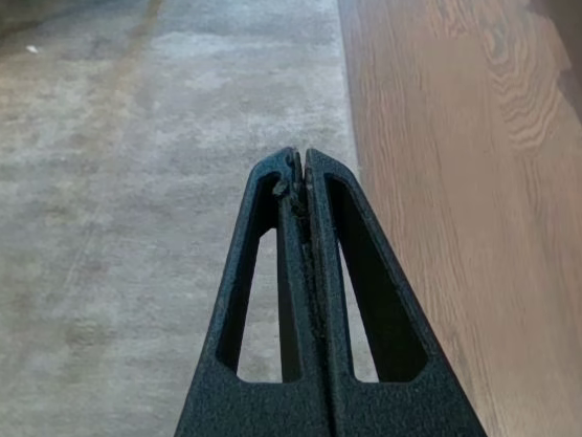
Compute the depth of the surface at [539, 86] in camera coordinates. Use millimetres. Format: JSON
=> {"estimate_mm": 1294}
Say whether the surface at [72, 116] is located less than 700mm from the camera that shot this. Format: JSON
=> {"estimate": false}
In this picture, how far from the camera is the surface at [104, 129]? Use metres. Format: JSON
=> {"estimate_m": 1.254}
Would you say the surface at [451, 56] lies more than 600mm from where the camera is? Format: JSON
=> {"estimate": true}
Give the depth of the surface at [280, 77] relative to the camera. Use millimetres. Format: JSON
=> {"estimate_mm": 1326}
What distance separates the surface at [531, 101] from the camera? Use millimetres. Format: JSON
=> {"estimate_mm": 1272}
